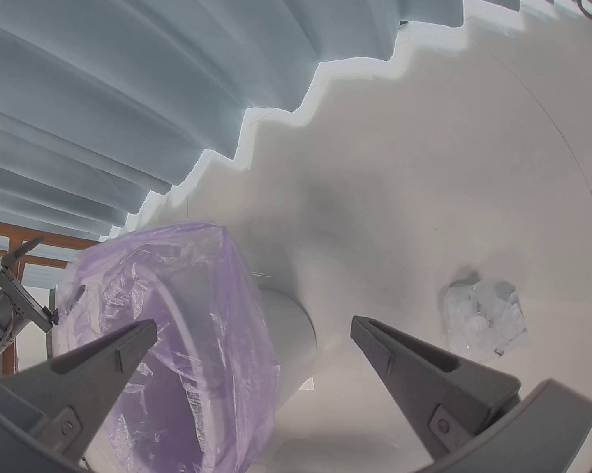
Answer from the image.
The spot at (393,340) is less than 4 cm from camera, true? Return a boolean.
False
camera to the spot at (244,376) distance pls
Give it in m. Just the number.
0.13
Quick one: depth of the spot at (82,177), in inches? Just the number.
16
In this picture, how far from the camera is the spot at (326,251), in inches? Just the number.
14
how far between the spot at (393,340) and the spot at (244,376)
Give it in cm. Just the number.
11
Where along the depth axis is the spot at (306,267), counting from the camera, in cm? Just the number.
36
